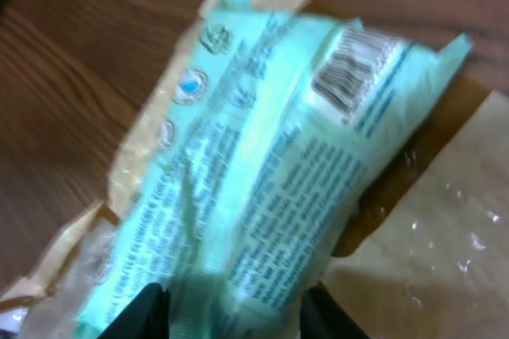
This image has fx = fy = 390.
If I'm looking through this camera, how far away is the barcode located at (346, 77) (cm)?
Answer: ~10 cm
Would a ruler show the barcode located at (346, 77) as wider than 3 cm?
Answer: no
